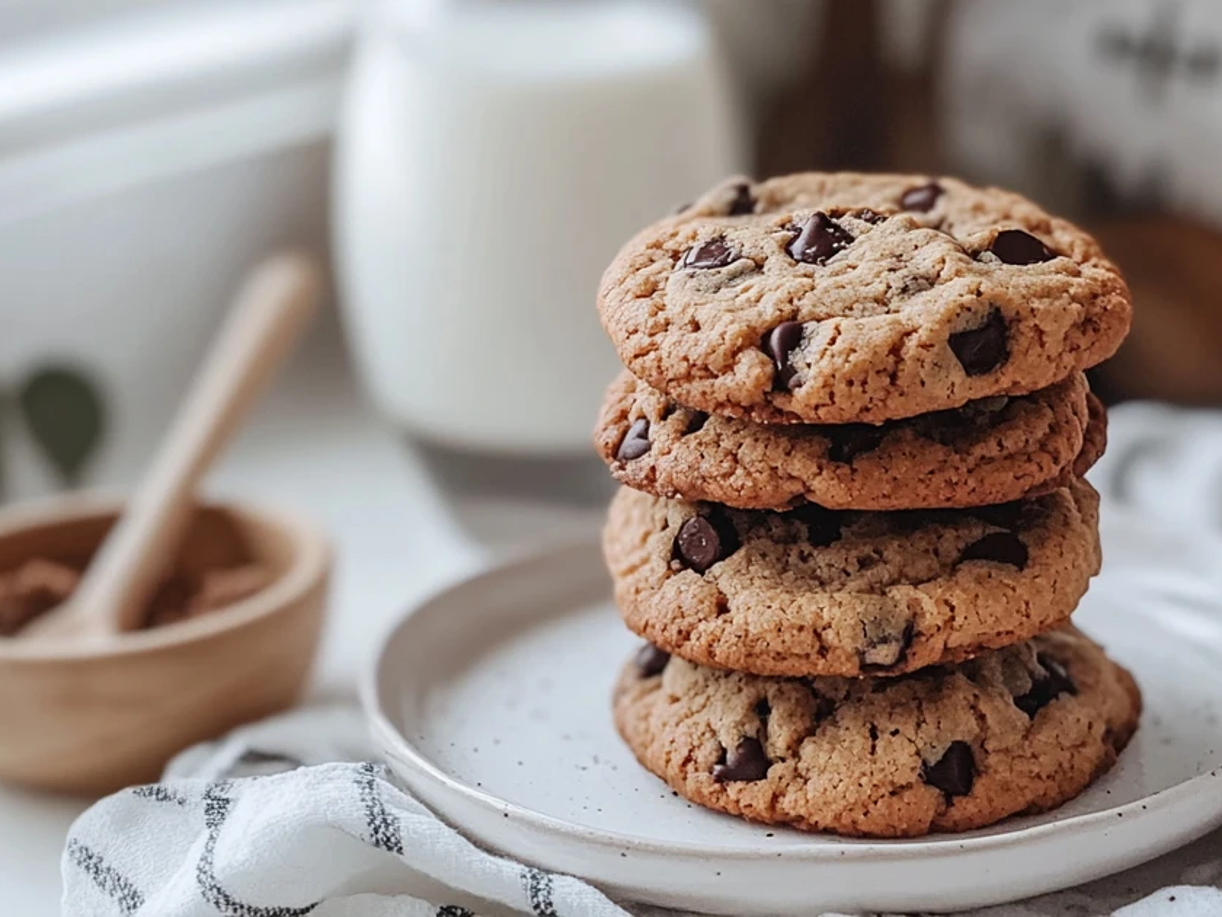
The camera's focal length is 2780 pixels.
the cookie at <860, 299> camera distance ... 43.5 cm
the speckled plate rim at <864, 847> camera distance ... 42.7 cm
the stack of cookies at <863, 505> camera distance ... 43.3 cm
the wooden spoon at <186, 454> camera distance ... 55.8 cm
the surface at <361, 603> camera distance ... 61.3 cm
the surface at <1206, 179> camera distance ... 74.7 cm
